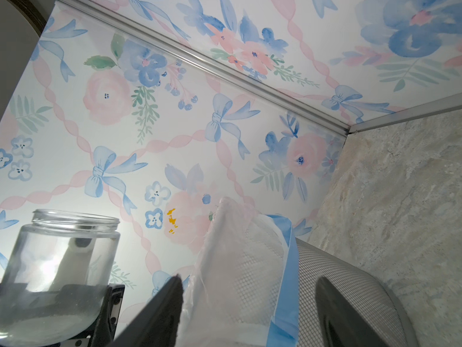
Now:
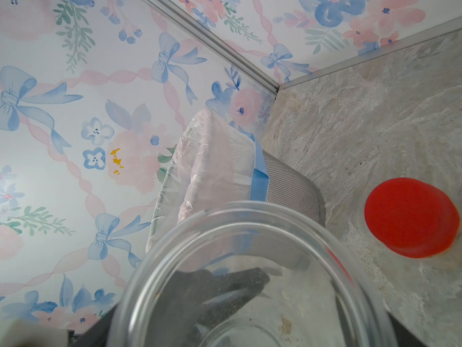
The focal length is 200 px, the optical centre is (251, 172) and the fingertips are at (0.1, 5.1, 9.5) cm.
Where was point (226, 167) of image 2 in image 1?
[226, 315]
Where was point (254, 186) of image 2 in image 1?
out of view
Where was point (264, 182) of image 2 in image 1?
[287, 345]
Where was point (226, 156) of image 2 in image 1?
[230, 293]
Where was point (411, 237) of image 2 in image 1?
out of view
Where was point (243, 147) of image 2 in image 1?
[264, 267]
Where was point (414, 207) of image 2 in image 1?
out of view
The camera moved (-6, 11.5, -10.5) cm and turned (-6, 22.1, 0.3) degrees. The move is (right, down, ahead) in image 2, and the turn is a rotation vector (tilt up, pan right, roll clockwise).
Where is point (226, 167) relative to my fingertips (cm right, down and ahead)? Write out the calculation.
Match in image 1: (226, 315)
Lens distortion: small
Without the rotation = (226, 315) rotated by (6, -22.1, -0.3) degrees = (145, 301)
Shift in y = 301 - 167 = 134 px
Pixels from centre = 301 - 172 = 129 px
Depth = (focal length * move down - pixels from centre * move ahead) / shift = (200 * 11.5 - 129 * (-10.5)) / 134 = (2300 - (-1354.5)) / 134 = 3654.5 / 134 = 27.3 cm
Right of the camera = (x - centre x) * depth / focal length = (226 - 251) * 27.3 / 200 = -3.4 cm
Down from the camera = (y - centre y) * depth / focal length = (167 - 172) * 27.3 / 200 = -0.7 cm
Offset = (right, down, depth) - fingertips = (-3.4, -0.7, 27.3) - (0.1, 5.1, 9.5) = (-3.5, -5.8, 17.8) cm
Would the fingertips close on that exact spot? no
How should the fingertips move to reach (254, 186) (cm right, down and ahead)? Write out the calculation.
Match in image 1: out of view, so can't triangulate
Depth ~ 29.6 cm
Right of the camera ~ 0.4 cm
Down from the camera ~ 1.8 cm
Offset = (right, down, depth) - fingertips = (0.4, 1.8, 29.6) - (0.1, 5.1, 9.5) = (0.3, -3.3, 20.1) cm
Would the fingertips close on that exact spot? no
